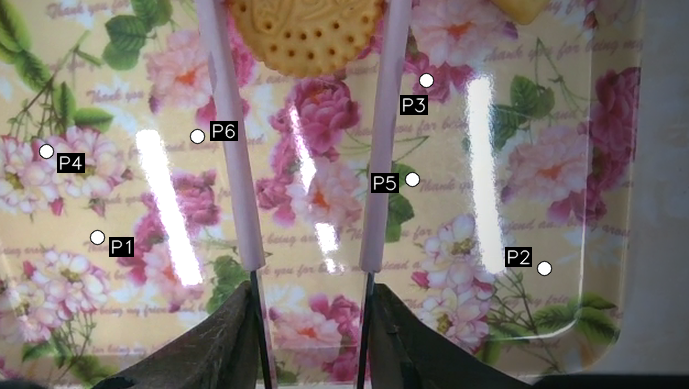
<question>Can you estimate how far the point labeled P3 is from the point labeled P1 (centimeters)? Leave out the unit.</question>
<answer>16.3</answer>
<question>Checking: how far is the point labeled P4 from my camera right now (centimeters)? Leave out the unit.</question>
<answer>20.9</answer>
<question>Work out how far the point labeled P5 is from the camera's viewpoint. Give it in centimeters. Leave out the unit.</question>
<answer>19.5</answer>
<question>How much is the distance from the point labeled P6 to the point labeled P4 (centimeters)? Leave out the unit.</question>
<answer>7.2</answer>
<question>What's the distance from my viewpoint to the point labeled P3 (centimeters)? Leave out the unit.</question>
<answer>18.5</answer>
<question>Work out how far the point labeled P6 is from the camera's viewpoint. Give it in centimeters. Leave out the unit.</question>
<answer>19.9</answer>
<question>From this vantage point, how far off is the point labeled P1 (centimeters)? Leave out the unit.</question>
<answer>21.8</answer>
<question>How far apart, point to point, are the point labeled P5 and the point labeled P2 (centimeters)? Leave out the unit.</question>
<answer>6.8</answer>
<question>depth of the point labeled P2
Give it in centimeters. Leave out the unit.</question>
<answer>20.0</answer>
